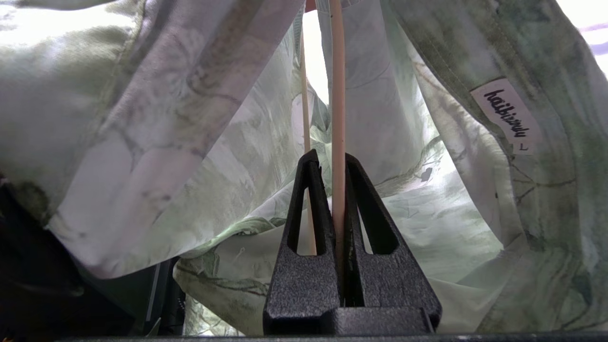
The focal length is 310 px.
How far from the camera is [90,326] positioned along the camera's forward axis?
31.3 cm

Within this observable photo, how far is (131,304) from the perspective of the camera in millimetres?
333

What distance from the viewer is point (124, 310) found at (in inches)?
12.54

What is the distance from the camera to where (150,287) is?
37.7 centimetres

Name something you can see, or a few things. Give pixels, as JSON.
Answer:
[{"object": "white neck label", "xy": [508, 114]}]
